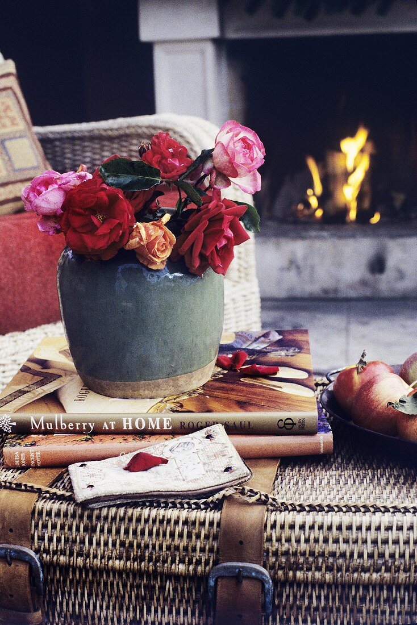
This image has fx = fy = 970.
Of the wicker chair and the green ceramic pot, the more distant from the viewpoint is the wicker chair.
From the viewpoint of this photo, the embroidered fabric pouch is 103.6 centimeters away.
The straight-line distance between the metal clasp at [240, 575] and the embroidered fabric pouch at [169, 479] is 12.4 centimeters.
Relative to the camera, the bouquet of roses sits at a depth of 114.5 centimeters.
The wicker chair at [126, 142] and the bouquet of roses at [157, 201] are 91.4 centimeters apart.
